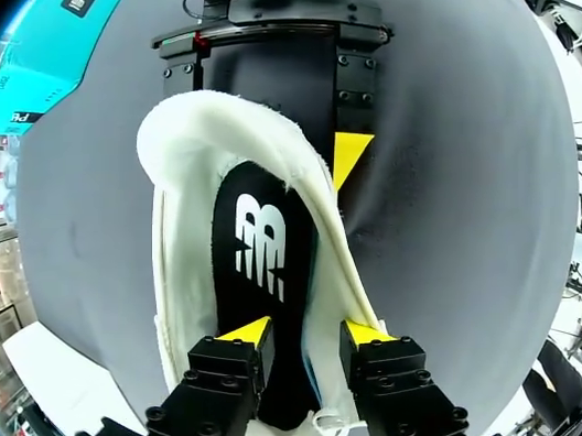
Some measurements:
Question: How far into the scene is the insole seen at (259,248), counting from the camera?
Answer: 13.0 centimeters

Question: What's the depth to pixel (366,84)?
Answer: 10.0 centimeters

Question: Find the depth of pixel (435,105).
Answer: 14.4 centimeters

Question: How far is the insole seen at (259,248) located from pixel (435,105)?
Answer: 17.1 centimeters

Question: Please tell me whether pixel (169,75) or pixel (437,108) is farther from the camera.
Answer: pixel (437,108)

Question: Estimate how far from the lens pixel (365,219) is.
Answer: 15.9 centimeters

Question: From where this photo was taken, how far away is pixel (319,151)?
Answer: 15.6 centimeters

